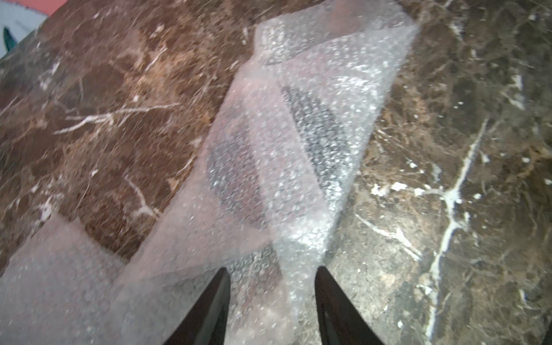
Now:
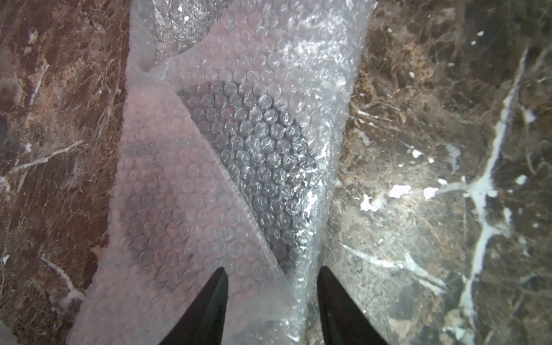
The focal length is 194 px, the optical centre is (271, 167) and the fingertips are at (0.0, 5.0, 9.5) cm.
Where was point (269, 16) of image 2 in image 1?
[337, 58]
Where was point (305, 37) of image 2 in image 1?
[356, 75]
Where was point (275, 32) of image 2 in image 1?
[339, 68]
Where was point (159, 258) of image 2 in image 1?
[232, 189]
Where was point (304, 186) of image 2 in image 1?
[341, 162]
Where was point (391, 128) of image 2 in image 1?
[398, 146]
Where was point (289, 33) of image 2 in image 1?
[347, 70]
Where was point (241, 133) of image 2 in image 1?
[305, 120]
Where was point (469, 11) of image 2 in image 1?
[455, 88]
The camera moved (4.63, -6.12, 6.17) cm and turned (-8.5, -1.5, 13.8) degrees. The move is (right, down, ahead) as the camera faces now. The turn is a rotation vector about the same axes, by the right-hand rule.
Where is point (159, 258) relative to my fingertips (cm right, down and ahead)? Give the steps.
Match in image 1: (232, 189)
Lens distortion: small
Corrected for the turn = (232, 189) rotated by (8.5, 1.5, -13.8) degrees = (240, 168)
Disparity in y = 168 - 258 = -90 px
Pixels from centre = 168 - 167 = 1 px
Depth = (focal length * move down - pixels from centre * move ahead) / disparity = (194 * (-6.12) - 1 * 6.17) / (-90) = (-1187.28 - 6.17) / (-90) = -1193.45 / (-90) = 13.3 cm
Right of the camera: about -7.6 cm
Down from the camera: about 5.9 cm
Offset = (right, down, depth) - fingertips = (-7.6, 5.9, 13.3) - (0.0, 5.0, 9.5) = (-7.6, 0.9, 3.8) cm
Between the fingers? no
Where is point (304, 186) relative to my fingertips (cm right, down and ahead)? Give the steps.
Match in image 1: (341, 162)
Lens distortion: small
Corrected for the turn = (341, 162) rotated by (8.5, 1.5, -13.8) degrees = (341, 115)
Disparity in y = 115 - 186 = -71 px
Pixels from centre = 115 - 167 = -52 px
Depth = (focal length * move down - pixels from centre * move ahead) / disparity = (194 * (-6.12) - (-52) * 6.17) / (-71) = (-1187.28 - (-320.84)) / (-71) = -866.44 / (-71) = 12.2 cm
Right of the camera = (x - centre x) * depth / focal length = (304 - 271) * 12.2 / 194 = 2.1 cm
Down from the camera = (y - centre y) * depth / focal length = (186 - 167) * 12.2 / 194 = 1.2 cm
Offset = (right, down, depth) - fingertips = (2.1, 1.2, 12.2) - (0.0, 5.0, 9.5) = (2.1, -3.8, 2.7) cm
Between the fingers? no
